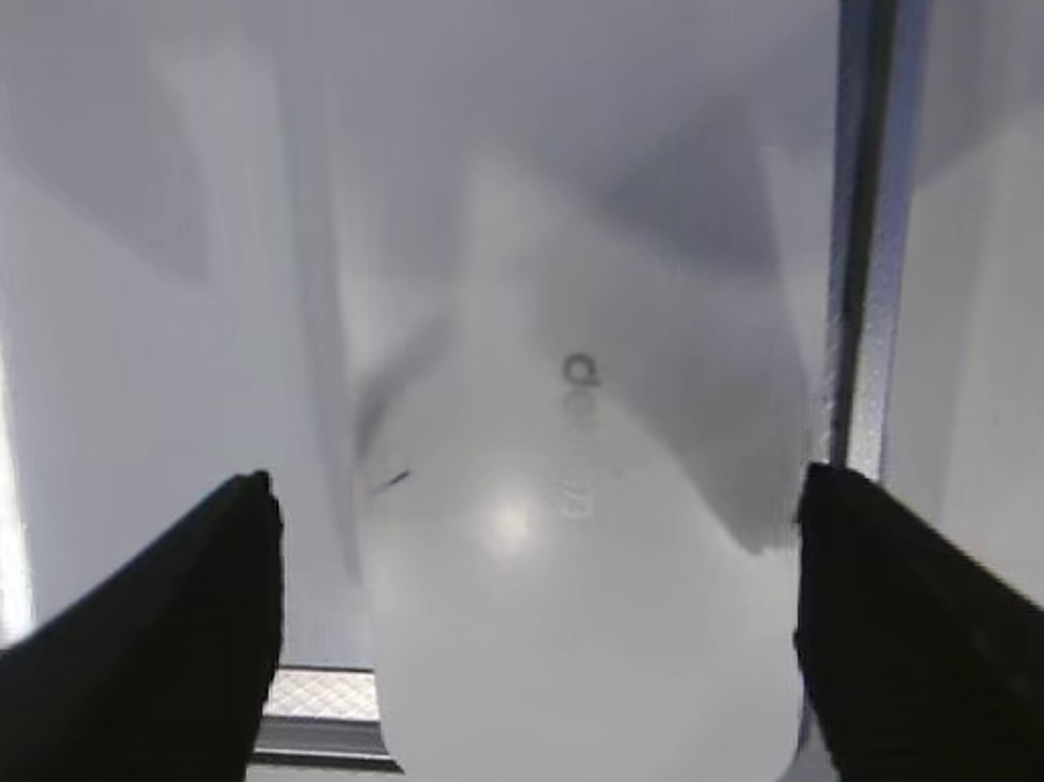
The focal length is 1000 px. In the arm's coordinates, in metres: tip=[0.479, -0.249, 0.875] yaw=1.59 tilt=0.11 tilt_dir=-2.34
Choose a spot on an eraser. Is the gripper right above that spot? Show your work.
Eraser: at (581, 322)
Where the gripper would land: (542, 461)
Gap right in the picture ≈ 0.004 m
Gap up in the picture ≈ 0.020 m
Picture right, in the arm's axes = (cos(yaw), sin(yaw)) = (cos(1.59), sin(1.59)) = (-0.019, 1.000)
Picture up, in the arm's axes = (-sin(yaw), cos(yaw)) = (-1.000, -0.019)
Move = gap right · picture right + gap up · picture up = 0.004 · (-0.019, 1.000) + 0.020 · (-1.000, -0.019) = (-0.020, 0.004) m
New position = tip + move = (0.479, -0.249) + (-0.020, 0.004) = (0.459, -0.245) m
Distance to move = √((-0.020)² + 0.004²) = 0.02040 m
Lined up (within 0.02 m)? 0.02040 ≥ 0.02, so no
